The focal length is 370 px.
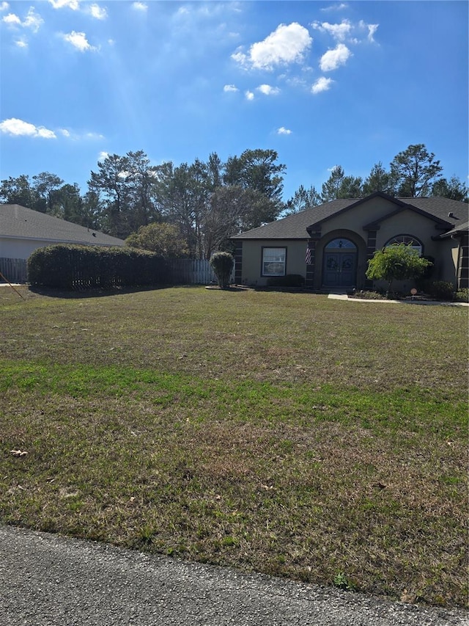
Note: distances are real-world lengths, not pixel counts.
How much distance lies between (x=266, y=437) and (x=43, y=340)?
17.5 ft

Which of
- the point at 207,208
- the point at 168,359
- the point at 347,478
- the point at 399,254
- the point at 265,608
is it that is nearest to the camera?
the point at 265,608

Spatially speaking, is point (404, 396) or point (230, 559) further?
point (404, 396)

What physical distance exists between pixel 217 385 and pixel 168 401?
762 mm

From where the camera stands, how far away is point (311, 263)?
2012cm

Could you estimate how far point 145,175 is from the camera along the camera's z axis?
155 feet

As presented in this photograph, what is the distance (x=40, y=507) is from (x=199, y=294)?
14005mm

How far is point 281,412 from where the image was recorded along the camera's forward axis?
4.01m

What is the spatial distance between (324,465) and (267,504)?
0.70 metres

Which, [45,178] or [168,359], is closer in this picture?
[168,359]

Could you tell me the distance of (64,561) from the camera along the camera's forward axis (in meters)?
2.09

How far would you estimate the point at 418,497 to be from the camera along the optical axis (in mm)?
2631

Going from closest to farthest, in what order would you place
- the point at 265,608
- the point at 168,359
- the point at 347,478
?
the point at 265,608 → the point at 347,478 → the point at 168,359

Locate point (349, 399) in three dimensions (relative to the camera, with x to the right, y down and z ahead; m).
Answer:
(1.38, 1.03, 4.38)

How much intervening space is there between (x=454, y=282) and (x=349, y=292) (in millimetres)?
4562

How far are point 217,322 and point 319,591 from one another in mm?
7398

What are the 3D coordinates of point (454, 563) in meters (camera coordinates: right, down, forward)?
(1.25, 1.42, 2.07)

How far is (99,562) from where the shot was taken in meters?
2.08

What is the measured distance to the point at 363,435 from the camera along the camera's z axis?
3523 millimetres

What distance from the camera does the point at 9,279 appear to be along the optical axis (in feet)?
64.8

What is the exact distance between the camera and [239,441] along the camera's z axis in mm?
3387

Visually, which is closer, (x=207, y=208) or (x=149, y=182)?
(x=207, y=208)

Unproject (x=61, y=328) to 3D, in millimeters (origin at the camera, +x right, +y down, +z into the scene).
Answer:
(-3854, 342, 8148)
